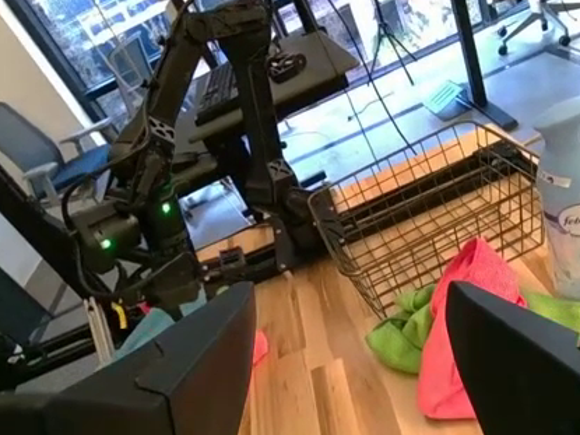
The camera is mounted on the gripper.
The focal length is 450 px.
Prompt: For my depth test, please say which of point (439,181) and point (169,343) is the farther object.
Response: That would be point (439,181).

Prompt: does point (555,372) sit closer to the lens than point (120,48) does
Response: yes

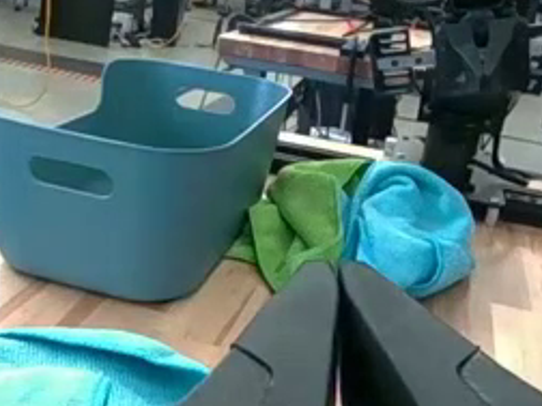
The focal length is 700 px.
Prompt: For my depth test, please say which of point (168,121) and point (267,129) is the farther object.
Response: That would be point (168,121).

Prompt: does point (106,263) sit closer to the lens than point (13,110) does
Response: yes

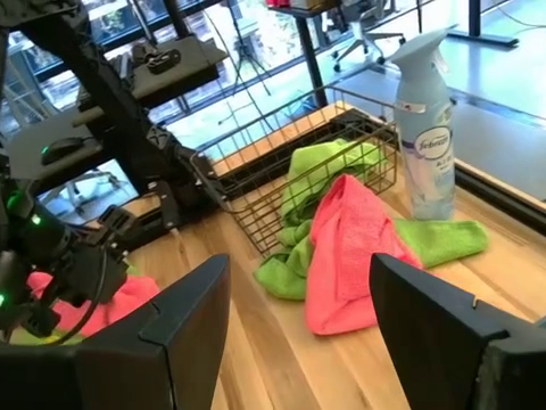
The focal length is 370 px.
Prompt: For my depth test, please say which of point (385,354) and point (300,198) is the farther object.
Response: That would be point (300,198).

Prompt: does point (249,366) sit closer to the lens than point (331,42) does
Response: yes

